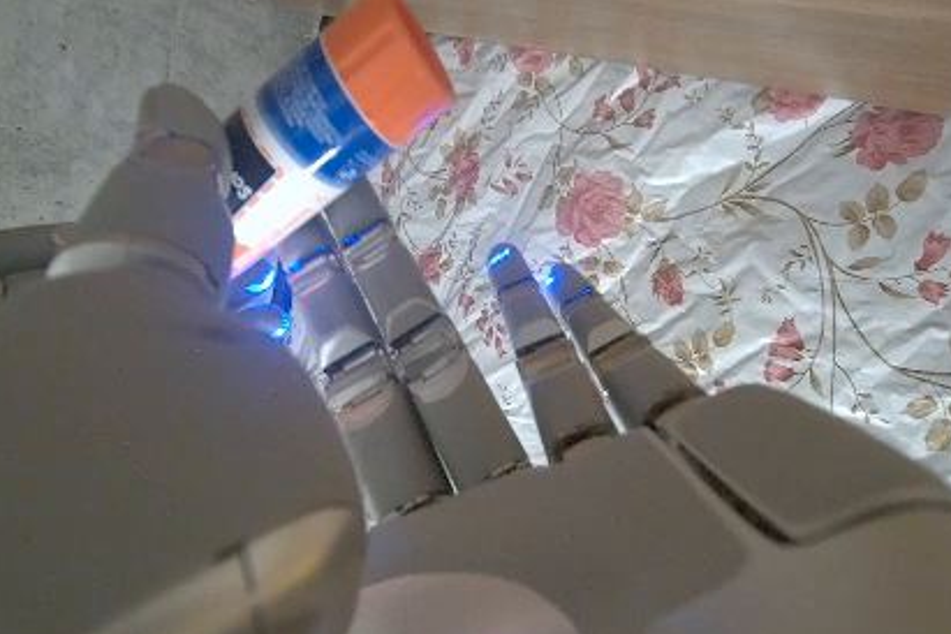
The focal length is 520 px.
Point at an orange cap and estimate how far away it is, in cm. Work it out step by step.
Pixel: (378, 47)
Opposite edges: (348, 93), (426, 36)
Size in the image = sqrt((426 - 348)^2 + (93 - 36)^2) = 97 px
Actual size ≈ 1.8 cm
Distance from the camera = focal length * actual size / size in the image = 520 * 1.8 / 97 = 9.6 cm
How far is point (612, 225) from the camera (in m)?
0.574
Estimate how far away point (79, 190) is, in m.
0.684
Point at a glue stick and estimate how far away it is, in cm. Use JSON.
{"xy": [357, 93], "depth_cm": 10.2}
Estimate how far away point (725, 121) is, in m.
0.503
